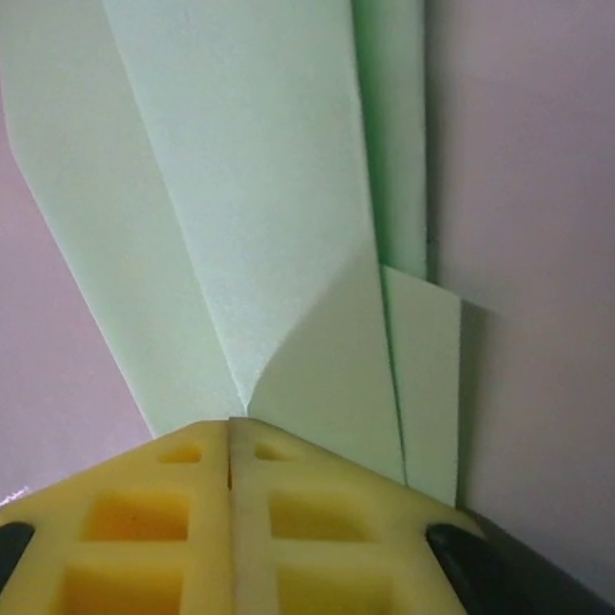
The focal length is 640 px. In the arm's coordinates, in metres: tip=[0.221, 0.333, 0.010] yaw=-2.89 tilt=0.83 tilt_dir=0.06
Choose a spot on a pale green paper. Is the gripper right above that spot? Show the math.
Pale green paper: at (422, 310)
Spot straight below the gripper: (244, 445)
Offset right in the picture ≈ 0.027 m
Offset up in the picture ≈ 0.032 m
Picture right, in the arm's axes = (cos(yaw), sin(yaw)) = (cos(-2.89), sin(-2.89)) = (-0.969, -0.249)
Picture up, in the arm's axes = (-sin(yaw), cos(yaw)) = (0.249, -0.969)
Move = offset right × picture right + offset up × picture up = 0.027 × (-0.969, -0.249) + 0.032 × (0.249, -0.969) = (-0.018, -0.038) m
Goal = tip + move = (0.221, 0.333) + (-0.018, -0.038) = (0.203, 0.295) m
Length of the move = √((-0.018)² + (-0.038)²) = 0.042 m
Lined up (within 0.02 m)? 0.042 ≥ 0.02, so no
